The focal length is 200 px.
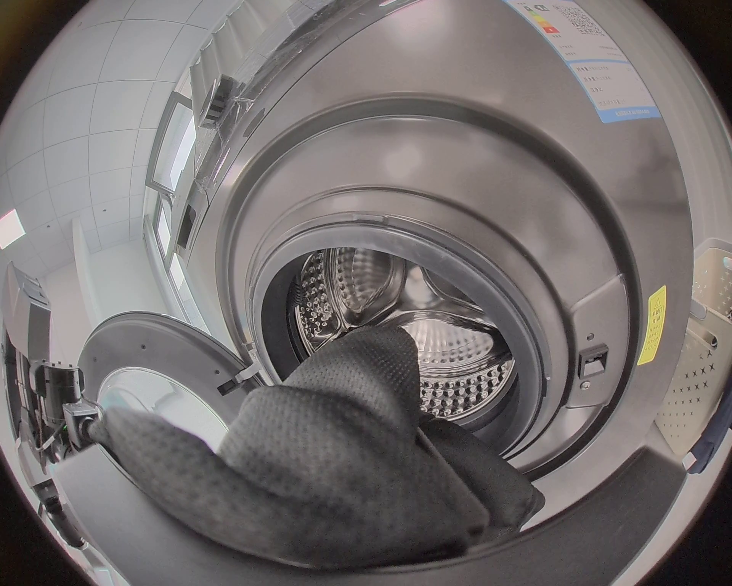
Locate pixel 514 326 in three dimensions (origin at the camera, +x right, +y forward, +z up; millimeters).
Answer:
(89, 100, -20)

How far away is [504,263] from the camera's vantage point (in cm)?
9.7

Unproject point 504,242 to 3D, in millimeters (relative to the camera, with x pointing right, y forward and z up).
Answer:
(77, 94, 28)

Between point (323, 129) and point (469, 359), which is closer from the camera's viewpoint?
point (323, 129)

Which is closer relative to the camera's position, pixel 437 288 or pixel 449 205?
pixel 449 205

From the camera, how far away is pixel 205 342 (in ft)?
0.82

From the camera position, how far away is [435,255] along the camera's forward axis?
10.8 centimetres

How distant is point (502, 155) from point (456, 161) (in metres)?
0.03

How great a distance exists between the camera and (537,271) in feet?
0.30

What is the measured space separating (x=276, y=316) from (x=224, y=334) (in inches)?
5.61

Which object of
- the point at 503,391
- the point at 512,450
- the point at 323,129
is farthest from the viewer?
the point at 503,391

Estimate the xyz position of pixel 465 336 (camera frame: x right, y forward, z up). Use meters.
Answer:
(0.234, 0.430, -0.104)

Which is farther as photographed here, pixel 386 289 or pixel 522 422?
pixel 386 289

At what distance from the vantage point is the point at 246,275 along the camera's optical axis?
8.40 inches

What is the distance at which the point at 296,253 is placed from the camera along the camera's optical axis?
0.16 m

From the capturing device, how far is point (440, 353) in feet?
1.53

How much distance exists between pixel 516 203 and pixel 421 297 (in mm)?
363

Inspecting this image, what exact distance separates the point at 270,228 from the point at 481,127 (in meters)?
0.18

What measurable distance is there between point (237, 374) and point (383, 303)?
13.81 inches

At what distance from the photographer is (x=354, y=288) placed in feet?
1.74

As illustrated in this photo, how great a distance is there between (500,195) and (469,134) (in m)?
0.04

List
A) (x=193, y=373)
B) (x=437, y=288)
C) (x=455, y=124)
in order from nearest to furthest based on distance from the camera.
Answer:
(x=455, y=124), (x=193, y=373), (x=437, y=288)

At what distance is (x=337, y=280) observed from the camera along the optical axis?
534mm
